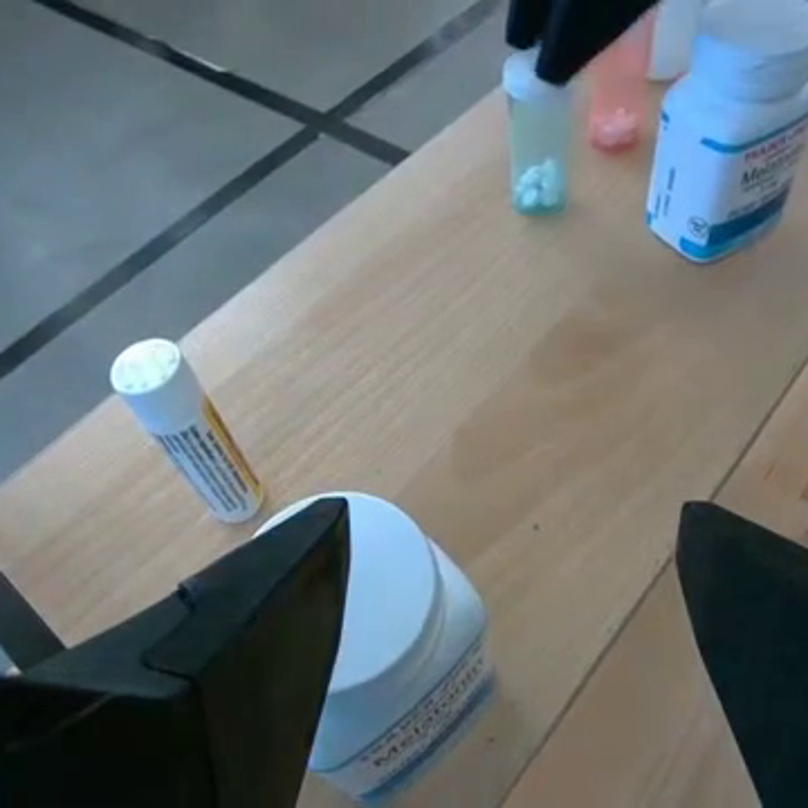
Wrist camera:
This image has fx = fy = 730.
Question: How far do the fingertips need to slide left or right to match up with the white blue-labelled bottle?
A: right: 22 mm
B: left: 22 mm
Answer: B: left: 22 mm

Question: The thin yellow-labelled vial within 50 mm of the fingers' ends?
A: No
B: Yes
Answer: A: No

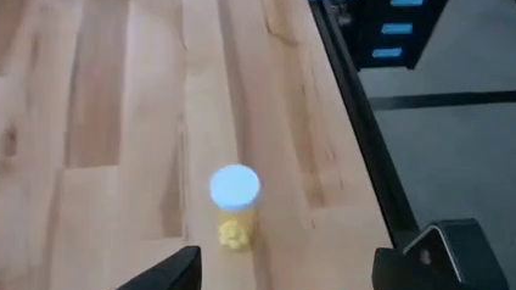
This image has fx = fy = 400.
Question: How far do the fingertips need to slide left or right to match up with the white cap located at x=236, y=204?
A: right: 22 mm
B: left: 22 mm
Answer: B: left: 22 mm

